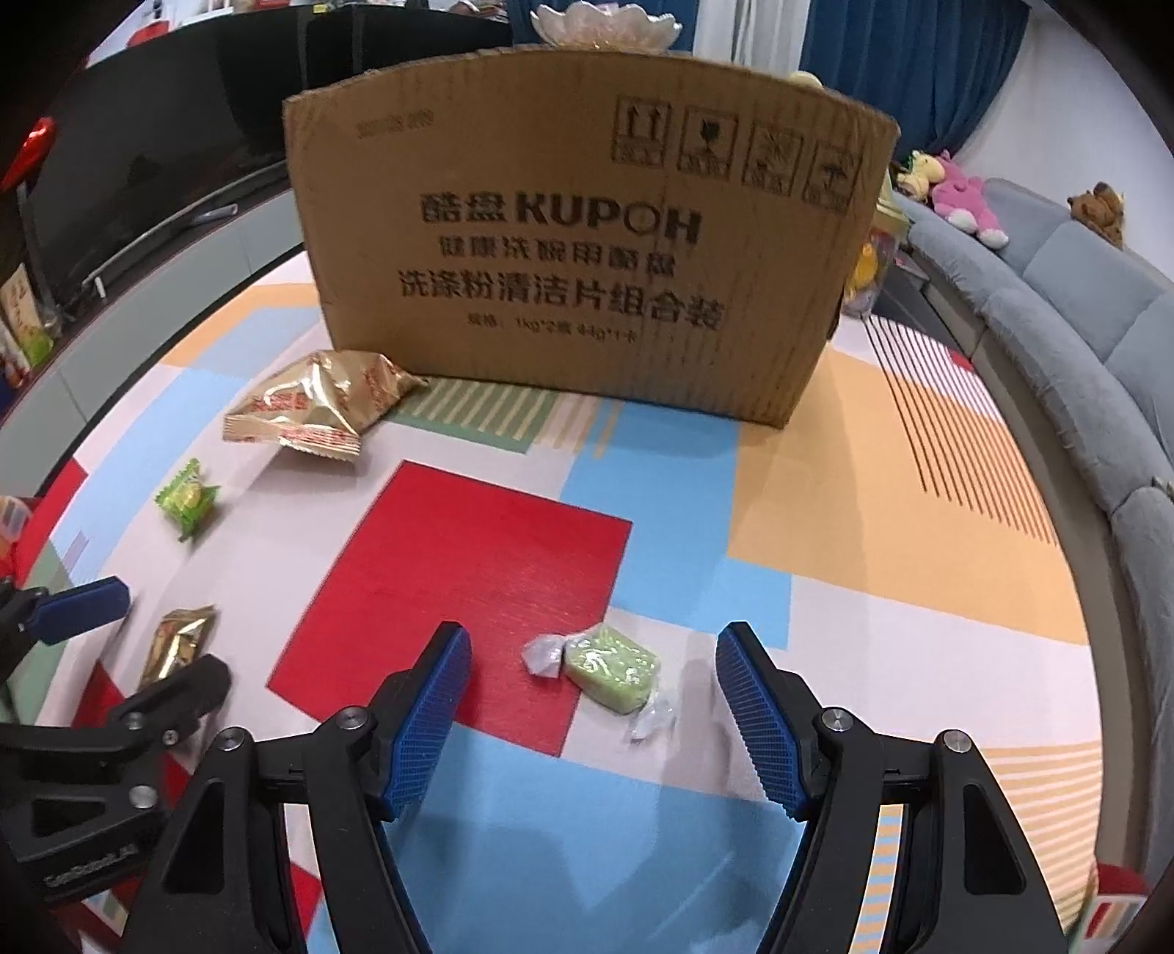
Please determine how far apart the green snack located at (605,664) and the brown corrugated cardboard box located at (601,223) are. (Unit: inches)
5.7 inches
What does the green snack located at (605,664) measure across (inches)?
0.8 inches
Order the green snack located at (605,664) and the gold-and-red snack bag located at (320,402) by distance to the camera: which is closest?
The green snack
Estimate the distance from the camera to the brown corrugated cardboard box. (Unit: inches)
5.4 inches
